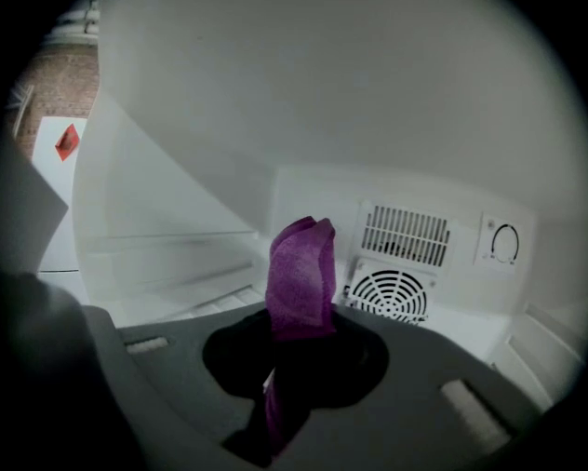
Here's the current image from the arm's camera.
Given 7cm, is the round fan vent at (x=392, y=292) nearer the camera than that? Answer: no
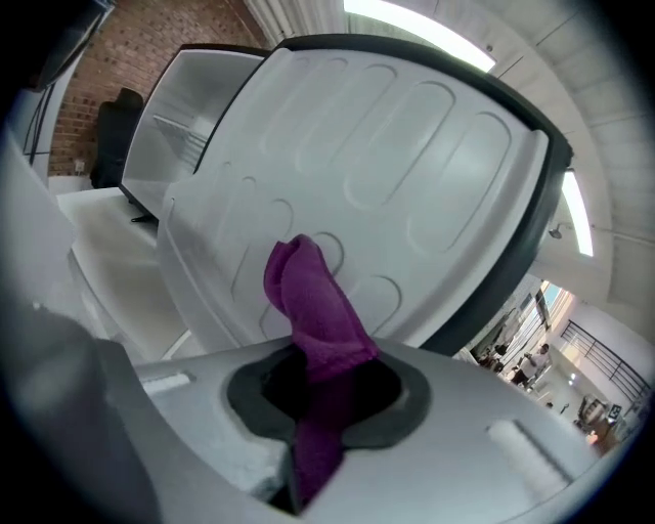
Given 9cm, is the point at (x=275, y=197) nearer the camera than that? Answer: no
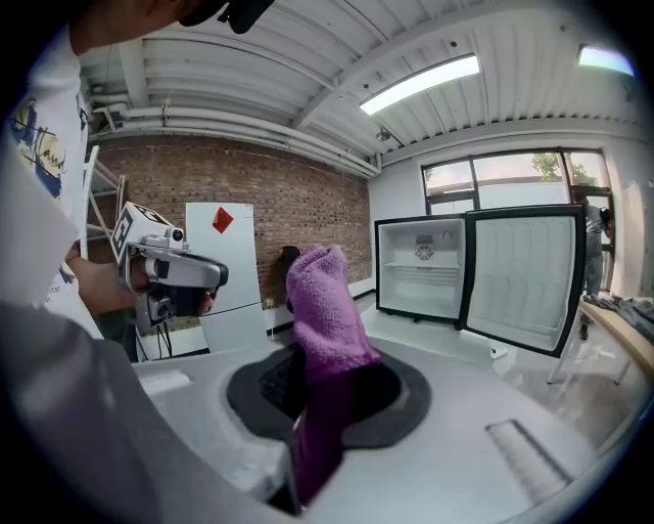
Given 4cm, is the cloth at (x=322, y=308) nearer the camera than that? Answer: no
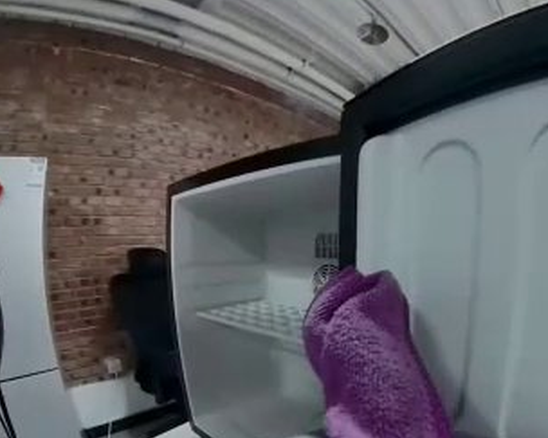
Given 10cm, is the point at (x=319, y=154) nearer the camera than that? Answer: no
